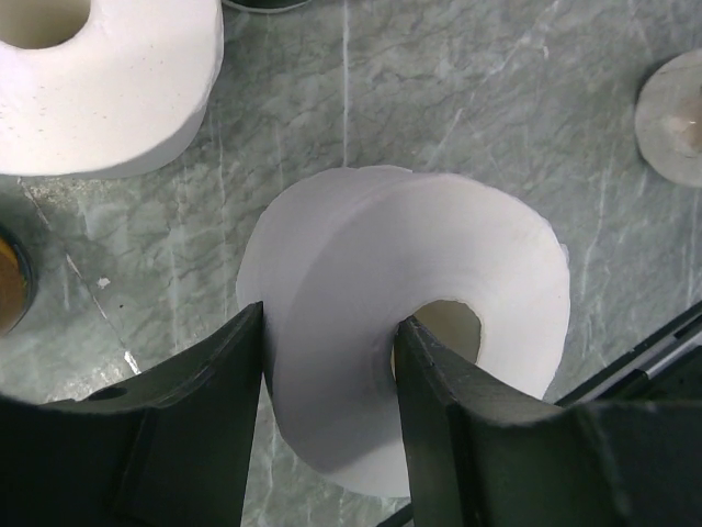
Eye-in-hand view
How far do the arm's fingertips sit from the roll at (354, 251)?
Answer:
About 3.8 centimetres.
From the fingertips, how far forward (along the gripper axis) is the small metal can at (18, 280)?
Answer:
About 3.5 centimetres.
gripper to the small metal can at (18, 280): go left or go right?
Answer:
Left.
